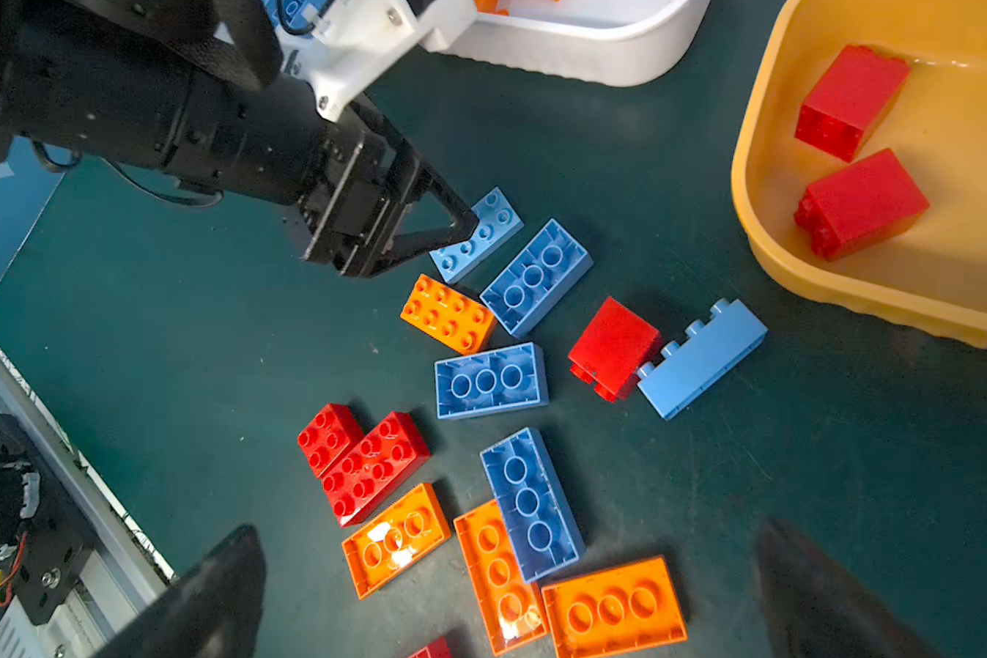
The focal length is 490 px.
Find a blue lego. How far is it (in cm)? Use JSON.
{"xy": [722, 343], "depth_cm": 24.4}
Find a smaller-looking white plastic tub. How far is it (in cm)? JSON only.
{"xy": [614, 34], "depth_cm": 28.3}
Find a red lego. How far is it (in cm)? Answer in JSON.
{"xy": [868, 202], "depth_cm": 23.8}
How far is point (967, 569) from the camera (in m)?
0.21
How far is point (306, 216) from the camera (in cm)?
23.8
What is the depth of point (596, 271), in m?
0.31
